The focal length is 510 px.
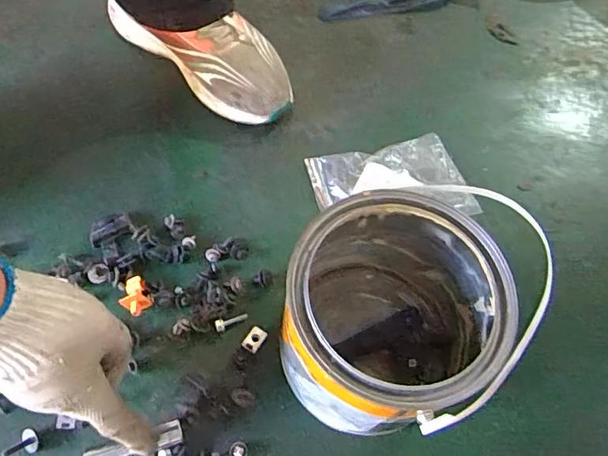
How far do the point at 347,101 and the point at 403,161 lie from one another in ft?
0.360

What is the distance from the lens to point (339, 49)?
679 mm

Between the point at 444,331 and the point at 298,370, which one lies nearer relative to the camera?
the point at 298,370

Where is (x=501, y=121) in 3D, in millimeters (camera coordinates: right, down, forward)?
(244, -132, 637)

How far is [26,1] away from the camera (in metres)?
0.682

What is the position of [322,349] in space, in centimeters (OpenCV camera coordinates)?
(1.2, 8.0, 34.0)

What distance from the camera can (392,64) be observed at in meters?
0.679

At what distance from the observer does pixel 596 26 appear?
71.6 centimetres

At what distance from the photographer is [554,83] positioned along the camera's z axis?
2.188 feet

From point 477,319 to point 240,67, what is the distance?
1.188 feet

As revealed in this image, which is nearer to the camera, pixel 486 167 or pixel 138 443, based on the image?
pixel 138 443

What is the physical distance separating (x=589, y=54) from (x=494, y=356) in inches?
20.72

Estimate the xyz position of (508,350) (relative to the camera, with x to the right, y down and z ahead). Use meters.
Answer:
(0.139, 0.083, 0.349)

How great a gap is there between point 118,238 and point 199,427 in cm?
20.1

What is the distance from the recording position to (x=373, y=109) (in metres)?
0.636

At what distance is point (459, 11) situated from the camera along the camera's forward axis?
712mm

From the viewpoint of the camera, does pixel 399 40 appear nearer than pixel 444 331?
No

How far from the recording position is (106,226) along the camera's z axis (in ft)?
1.698

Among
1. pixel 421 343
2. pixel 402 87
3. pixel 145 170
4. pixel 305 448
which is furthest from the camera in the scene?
pixel 402 87

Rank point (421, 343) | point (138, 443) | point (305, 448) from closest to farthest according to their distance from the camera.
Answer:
point (138, 443), point (305, 448), point (421, 343)

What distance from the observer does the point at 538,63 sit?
686mm

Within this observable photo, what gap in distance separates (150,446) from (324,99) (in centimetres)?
42.0

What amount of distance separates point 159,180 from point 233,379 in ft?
0.756
